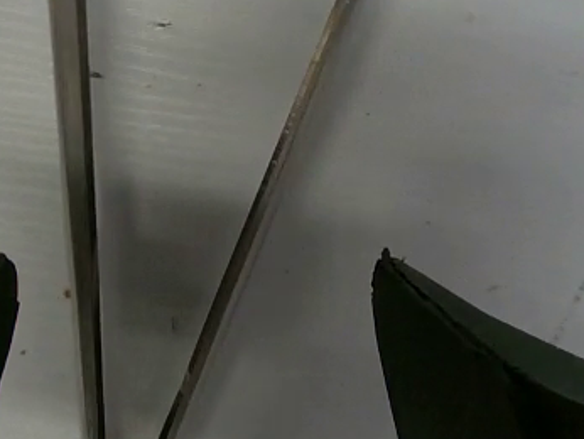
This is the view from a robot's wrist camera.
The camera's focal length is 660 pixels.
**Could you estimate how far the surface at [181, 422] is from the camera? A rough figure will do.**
Seen from the camera, the surface at [181, 422] lies at a depth of 20 cm.

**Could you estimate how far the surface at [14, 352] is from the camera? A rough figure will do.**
Seen from the camera, the surface at [14, 352] lies at a depth of 19 cm.

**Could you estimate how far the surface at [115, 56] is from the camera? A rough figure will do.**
Seen from the camera, the surface at [115, 56] lies at a depth of 16 cm.

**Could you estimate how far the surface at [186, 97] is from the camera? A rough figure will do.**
Seen from the camera, the surface at [186, 97] lies at a depth of 17 cm.

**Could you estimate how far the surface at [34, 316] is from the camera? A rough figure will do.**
Seen from the camera, the surface at [34, 316] lies at a depth of 19 cm.

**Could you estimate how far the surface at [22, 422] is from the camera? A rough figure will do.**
Seen from the camera, the surface at [22, 422] lies at a depth of 20 cm.

